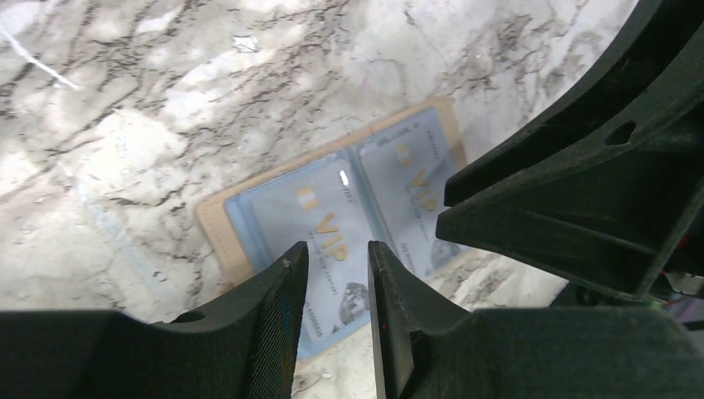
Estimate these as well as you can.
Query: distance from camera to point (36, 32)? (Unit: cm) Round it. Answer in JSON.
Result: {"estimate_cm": 14}
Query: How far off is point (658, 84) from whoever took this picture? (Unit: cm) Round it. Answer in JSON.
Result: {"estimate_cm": 11}
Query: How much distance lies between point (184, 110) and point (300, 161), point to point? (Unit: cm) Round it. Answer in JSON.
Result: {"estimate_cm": 6}
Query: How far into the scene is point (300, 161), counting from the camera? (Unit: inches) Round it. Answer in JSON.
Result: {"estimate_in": 7}
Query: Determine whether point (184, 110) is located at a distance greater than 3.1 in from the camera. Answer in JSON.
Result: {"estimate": true}
